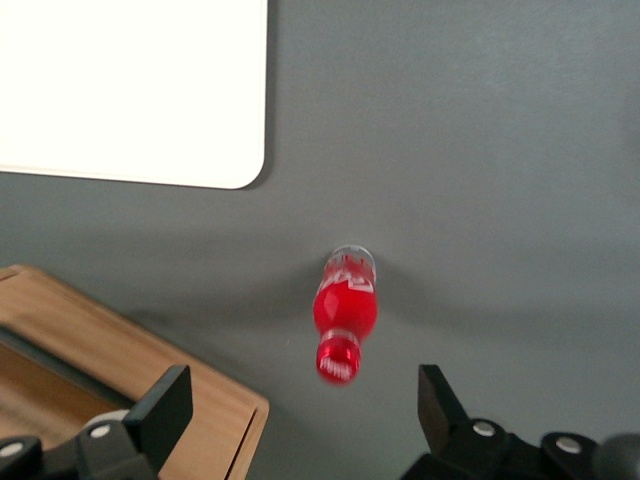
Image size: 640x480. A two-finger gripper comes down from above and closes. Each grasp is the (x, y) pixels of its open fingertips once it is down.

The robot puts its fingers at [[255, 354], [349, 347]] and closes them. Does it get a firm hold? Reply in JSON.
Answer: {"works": false, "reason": "finger_hits_object"}

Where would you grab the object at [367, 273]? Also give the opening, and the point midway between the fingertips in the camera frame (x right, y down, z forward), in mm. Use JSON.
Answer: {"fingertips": [[307, 341], [370, 339]], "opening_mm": 43, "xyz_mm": [10, 68, 264]}

